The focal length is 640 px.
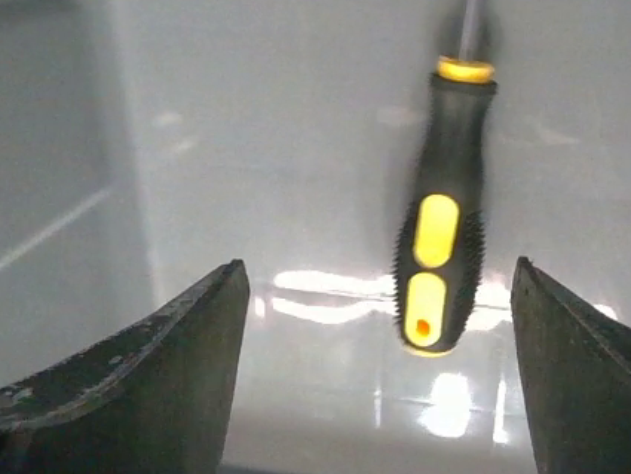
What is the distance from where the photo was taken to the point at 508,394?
0.852ft

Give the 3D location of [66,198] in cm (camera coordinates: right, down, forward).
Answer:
(-8.6, -1.4, 23.2)

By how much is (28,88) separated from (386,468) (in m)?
0.21

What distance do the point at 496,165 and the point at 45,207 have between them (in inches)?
6.04

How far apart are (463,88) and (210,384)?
120mm

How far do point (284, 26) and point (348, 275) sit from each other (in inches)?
3.84

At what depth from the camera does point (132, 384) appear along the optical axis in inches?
3.35

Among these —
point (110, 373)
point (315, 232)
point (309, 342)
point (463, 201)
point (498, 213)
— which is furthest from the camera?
point (309, 342)

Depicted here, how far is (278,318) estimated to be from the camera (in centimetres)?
27.4

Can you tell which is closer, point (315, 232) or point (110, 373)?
point (110, 373)

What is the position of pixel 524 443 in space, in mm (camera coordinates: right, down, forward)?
(90, 88, 269)

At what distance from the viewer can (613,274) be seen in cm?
22.3

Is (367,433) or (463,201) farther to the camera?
(367,433)

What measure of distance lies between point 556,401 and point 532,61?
12.6cm

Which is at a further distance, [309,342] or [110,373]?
[309,342]

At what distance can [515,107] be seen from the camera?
20.7 cm

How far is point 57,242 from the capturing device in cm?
23.2

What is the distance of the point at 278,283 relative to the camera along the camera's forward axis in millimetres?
265

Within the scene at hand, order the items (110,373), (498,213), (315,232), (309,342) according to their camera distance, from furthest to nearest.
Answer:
(309,342) > (315,232) > (498,213) > (110,373)

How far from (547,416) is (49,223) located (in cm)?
17.7

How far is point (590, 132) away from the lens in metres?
0.20

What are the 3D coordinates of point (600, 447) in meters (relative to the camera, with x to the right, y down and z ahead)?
(0.040, 0.030, 0.088)

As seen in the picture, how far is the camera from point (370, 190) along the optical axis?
23.5 cm
